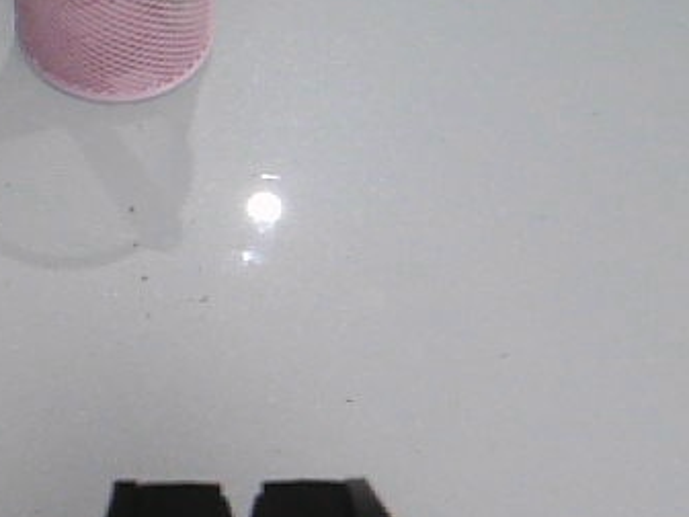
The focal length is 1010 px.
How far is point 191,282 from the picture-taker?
14.38 inches

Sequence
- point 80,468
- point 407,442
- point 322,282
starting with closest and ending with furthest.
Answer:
1. point 80,468
2. point 407,442
3. point 322,282

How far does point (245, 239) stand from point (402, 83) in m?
0.103

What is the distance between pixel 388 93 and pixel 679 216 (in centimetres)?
12.4

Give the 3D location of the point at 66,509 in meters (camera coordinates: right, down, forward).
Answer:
(-0.089, 0.081, 0.316)

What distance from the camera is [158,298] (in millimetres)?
360

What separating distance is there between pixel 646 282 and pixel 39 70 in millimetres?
250

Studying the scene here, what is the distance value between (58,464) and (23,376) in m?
0.034

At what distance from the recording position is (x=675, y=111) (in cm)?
44.3

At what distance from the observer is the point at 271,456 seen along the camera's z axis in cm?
33.8

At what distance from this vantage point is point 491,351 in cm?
37.2

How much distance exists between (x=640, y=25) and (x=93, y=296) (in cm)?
27.0

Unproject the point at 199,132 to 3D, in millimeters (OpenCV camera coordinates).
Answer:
(-57, -50, 400)

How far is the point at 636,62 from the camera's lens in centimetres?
45.4

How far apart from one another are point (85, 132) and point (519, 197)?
0.173 m

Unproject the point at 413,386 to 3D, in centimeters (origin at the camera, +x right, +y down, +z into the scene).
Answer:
(2.4, 4.5, 36.0)

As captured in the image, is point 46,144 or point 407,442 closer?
point 407,442

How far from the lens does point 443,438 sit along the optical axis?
1.154 ft

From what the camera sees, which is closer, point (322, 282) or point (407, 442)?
point (407, 442)

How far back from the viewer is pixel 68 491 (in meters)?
0.320

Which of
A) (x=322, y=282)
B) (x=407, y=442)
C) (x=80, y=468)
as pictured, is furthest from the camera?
(x=322, y=282)

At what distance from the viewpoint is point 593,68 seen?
449mm
